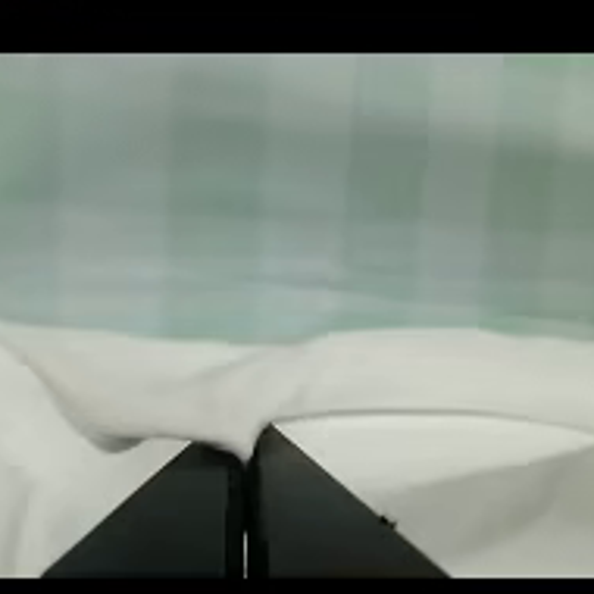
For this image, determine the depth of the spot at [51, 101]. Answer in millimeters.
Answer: About 248 millimeters
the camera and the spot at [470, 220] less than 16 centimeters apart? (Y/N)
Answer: N
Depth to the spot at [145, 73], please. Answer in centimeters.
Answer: About 26.2 centimeters
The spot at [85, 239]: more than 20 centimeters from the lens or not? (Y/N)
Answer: Y
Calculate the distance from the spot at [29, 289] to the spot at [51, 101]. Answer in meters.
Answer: About 0.063 meters
